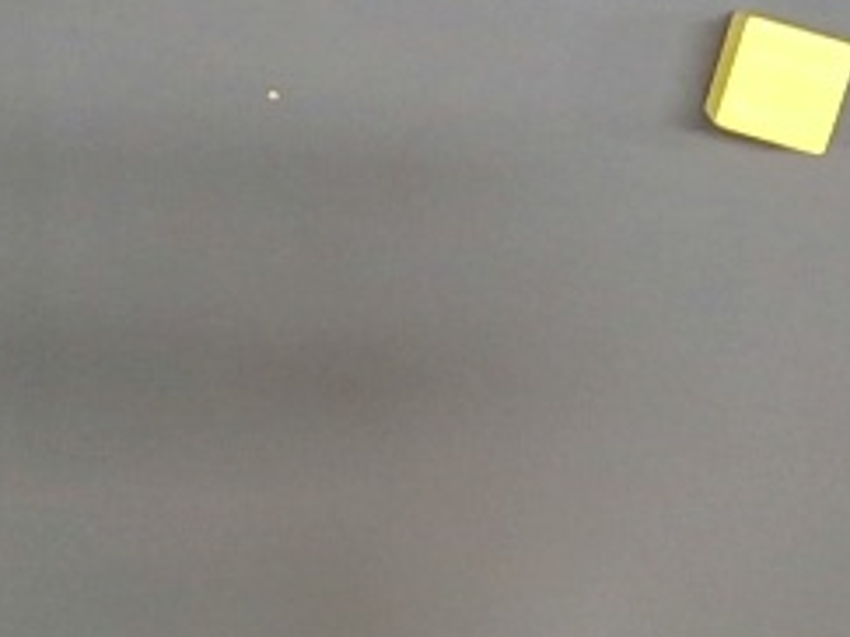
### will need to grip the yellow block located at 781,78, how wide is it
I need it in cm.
Approximately 5.5 centimeters.

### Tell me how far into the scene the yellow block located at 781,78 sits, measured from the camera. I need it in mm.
Approximately 578 millimeters.

